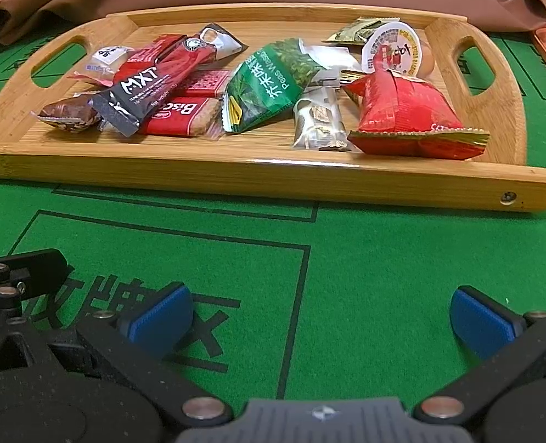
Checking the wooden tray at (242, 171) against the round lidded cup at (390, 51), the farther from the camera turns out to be the round lidded cup.
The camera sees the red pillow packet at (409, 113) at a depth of 17.0cm.
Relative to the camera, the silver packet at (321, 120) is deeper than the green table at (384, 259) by 3.3cm.
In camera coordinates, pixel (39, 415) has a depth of 5.3cm.
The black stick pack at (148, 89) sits 24.0cm from the camera.
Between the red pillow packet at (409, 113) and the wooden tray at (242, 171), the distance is 8.1cm.
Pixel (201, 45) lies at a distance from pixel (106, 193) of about 13.0cm.
